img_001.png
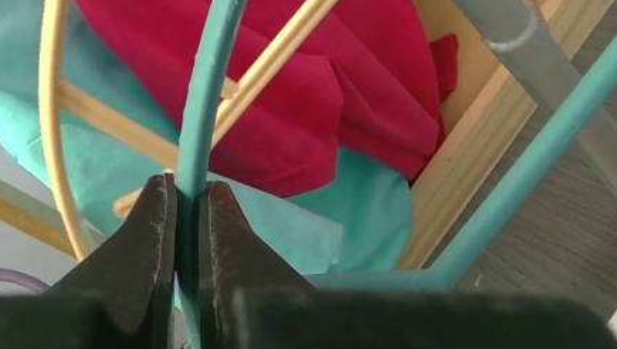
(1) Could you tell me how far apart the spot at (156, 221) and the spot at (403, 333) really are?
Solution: around 78 mm
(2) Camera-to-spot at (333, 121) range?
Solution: around 431 mm
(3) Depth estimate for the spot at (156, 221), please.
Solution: around 107 mm
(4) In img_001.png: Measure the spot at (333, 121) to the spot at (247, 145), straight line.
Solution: around 68 mm
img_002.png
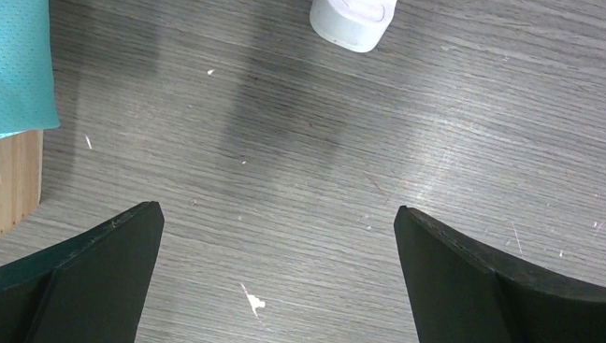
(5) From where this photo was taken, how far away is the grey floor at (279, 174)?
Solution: around 199 mm
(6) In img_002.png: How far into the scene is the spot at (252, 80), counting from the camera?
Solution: around 182 mm
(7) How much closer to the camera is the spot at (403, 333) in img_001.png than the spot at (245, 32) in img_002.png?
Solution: 139 mm
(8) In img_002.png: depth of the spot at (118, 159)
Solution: around 192 mm
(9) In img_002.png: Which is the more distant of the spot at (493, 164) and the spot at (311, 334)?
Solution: the spot at (311, 334)
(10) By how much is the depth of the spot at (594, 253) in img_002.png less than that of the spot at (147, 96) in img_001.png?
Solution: 147 mm
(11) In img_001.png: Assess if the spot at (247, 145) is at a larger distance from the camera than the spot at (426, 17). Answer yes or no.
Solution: no
